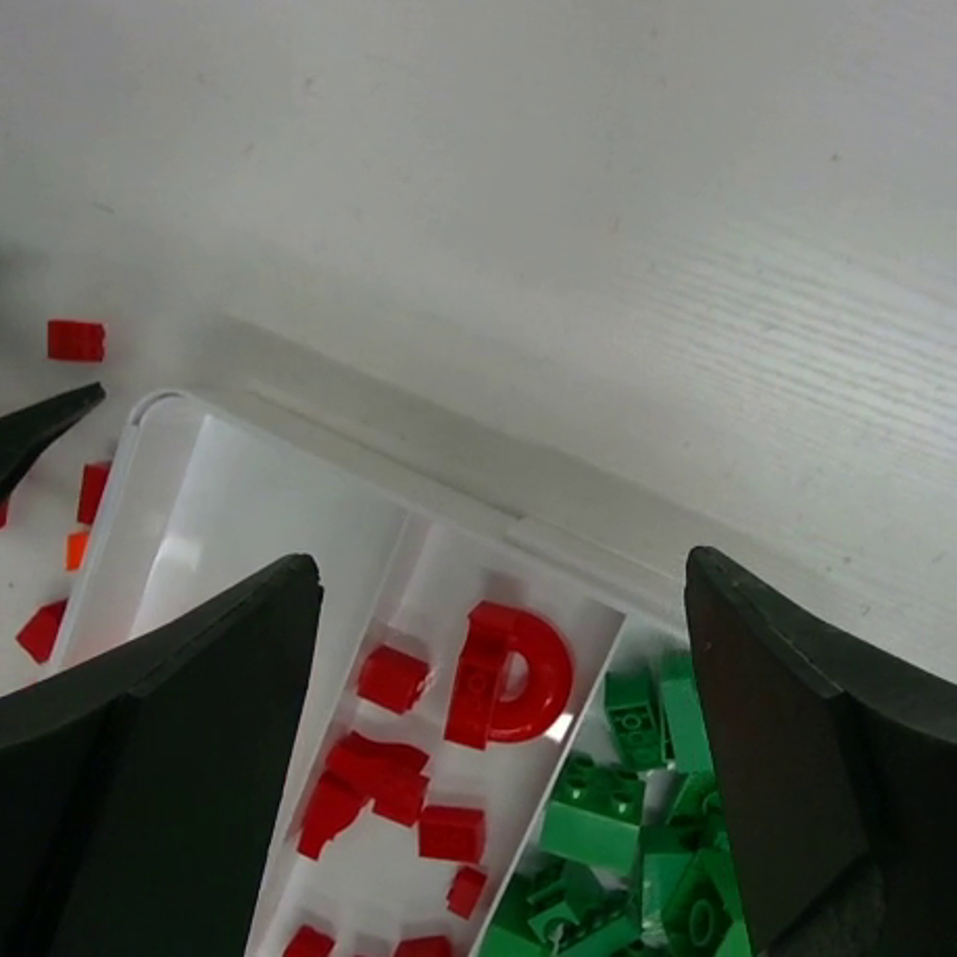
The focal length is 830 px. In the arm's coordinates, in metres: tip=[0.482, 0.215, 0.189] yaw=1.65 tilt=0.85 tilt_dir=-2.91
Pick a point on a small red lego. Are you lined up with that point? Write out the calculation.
Small red lego: pixel (393, 676)
Spot straight below the gripper: (588, 499)
Offset right in the picture ≈ -0.071 m
Offset up in the picture ≈ -0.064 m
Picture right, in the arm's axes = (cos(yaw), sin(yaw)) = (cos(1.65), sin(1.65)) = (-0.079, 0.997)
Picture up, in the arm's axes = (-sin(yaw), cos(yaw)) = (-0.997, -0.079)
Move = offset right × picture right + offset up × picture up = -0.071 × (-0.079, 0.997) + (-0.064) × (-0.997, -0.079) = (0.069, -0.066) m
New position = tip + move = (0.482, 0.215) + (0.069, -0.066) = (0.551, 0.149) m
Length of the move = √(0.069² + (-0.066)²) = 0.095 m
Lined up (within 0.02 m)? 0.095 ≥ 0.02, so no
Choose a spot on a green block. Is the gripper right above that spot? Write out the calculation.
Green block: pixel (593, 812)
Spot straight below the gripper: (588, 499)
Offset right in the picture ≈ 0.004 m
Offset up in the picture ≈ -0.102 m
Picture right, in the arm's axes = (cos(yaw), sin(yaw)) = (cos(1.65), sin(1.65)) = (-0.079, 0.997)
Picture up, in the arm's axes = (-sin(yaw), cos(yaw)) = (-0.997, -0.079)
Move = offset right × picture right + offset up × picture up = 0.004 × (-0.079, 0.997) + (-0.102) × (-0.997, -0.079) = (0.101, 0.012) m
New position = tip + move = (0.482, 0.215) + (0.101, 0.012) = (0.583, 0.227) m
Length of the move = √(0.101² + 0.012²) = 0.102 m
Lined up (within 0.02 m)? 0.102 ≥ 0.02, so no
